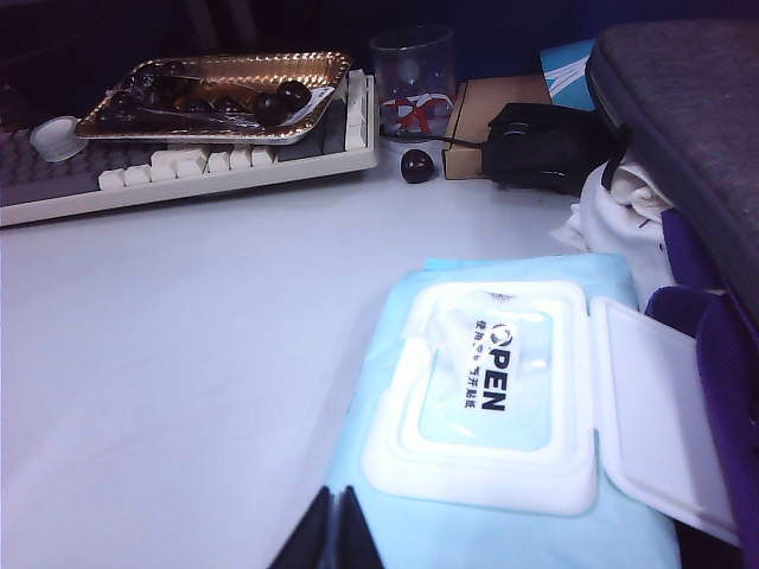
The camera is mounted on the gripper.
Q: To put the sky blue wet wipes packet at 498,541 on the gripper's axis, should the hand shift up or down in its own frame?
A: Down.
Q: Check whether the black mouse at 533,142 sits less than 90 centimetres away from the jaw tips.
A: Yes.
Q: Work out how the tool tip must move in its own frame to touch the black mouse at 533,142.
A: Right 11.0 centimetres, then down 3.8 centimetres, then forward 33.2 centimetres.
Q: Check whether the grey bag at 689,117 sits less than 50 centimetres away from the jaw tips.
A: Yes.
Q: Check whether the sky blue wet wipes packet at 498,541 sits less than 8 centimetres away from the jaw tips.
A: No.
